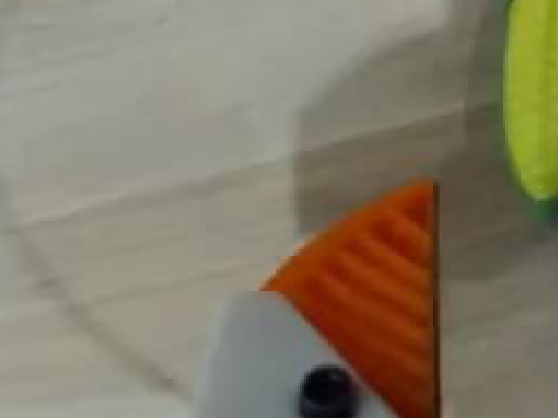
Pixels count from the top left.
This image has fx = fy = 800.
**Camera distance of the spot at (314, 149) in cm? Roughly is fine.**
~30 cm.

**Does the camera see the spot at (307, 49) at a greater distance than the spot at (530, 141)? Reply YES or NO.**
YES.

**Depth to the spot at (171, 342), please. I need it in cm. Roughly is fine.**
~32 cm.

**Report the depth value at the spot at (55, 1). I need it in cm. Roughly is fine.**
~31 cm.

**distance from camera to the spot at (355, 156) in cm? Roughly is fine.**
~30 cm.

